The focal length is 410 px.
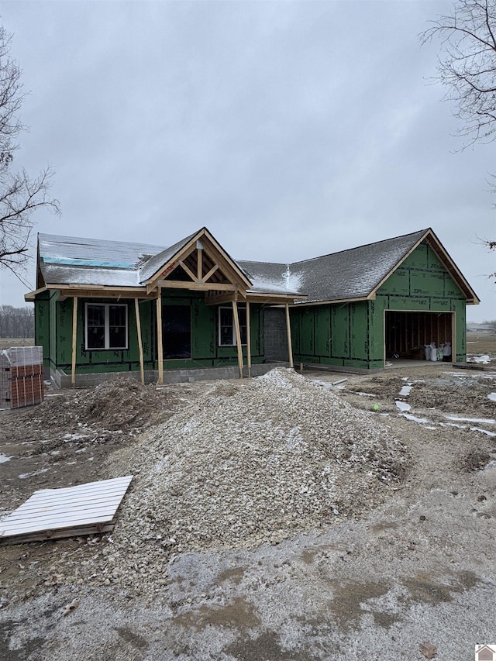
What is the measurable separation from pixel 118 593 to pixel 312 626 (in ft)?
4.54

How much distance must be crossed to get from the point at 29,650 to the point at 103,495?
195 cm

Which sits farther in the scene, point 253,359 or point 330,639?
point 253,359

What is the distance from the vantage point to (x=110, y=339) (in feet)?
44.8

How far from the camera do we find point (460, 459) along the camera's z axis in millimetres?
5676

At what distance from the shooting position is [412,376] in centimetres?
1471

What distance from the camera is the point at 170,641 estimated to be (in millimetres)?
2451

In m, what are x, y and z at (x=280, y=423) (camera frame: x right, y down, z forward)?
(0.46, 1.29, 5.67)

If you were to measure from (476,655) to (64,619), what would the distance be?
8.26 feet

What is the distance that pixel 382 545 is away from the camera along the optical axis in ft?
11.6

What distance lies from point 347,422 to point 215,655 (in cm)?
415

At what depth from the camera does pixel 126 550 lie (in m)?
3.44

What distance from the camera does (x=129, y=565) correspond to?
3248mm

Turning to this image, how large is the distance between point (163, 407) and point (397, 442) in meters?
4.72

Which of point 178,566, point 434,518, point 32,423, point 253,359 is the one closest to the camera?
point 178,566

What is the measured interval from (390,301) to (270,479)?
13.8 m

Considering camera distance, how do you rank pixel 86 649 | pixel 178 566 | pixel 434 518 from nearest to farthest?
pixel 86 649, pixel 178 566, pixel 434 518

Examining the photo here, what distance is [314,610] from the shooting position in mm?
2717

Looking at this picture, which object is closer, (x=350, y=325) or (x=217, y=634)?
(x=217, y=634)

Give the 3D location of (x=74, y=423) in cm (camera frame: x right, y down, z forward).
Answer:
(-336, 179, 788)

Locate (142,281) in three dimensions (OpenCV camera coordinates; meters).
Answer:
(-3.12, -1.45, 12.13)

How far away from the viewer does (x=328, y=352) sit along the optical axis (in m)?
17.9

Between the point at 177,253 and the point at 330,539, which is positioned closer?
the point at 330,539
